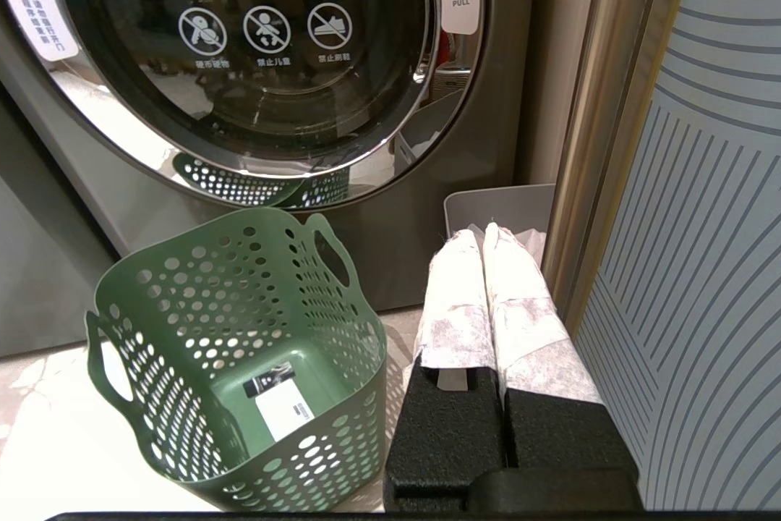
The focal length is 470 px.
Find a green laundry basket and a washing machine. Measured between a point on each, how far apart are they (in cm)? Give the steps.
Green laundry basket: pixel (226, 302), depth ≈ 77.6 cm
Washing machine: pixel (210, 107), depth ≈ 60.7 cm
Gap across the image ≈ 27.6 cm
Depth gap = 77.6 - 60.7 = 16.9 cm
Total distance = √(gap across the image² + depth gap²) = √(27.6² + 16.9²) = 32.4 cm
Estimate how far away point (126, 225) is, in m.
0.722
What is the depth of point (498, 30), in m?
0.610
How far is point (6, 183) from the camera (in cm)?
65.7
